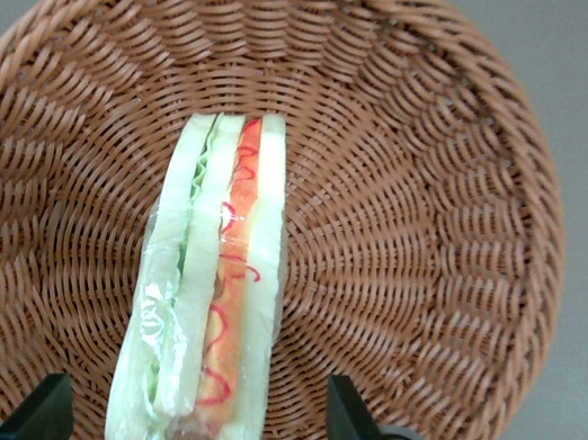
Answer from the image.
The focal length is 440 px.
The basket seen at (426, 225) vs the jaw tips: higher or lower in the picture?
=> higher
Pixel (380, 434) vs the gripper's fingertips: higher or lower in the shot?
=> lower
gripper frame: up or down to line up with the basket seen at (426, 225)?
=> up
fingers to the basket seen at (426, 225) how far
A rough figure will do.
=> approximately 15 cm
